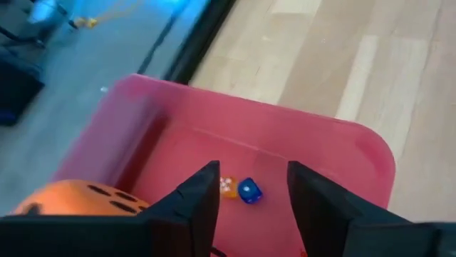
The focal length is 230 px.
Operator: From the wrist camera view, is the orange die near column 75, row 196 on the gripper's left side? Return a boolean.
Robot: True
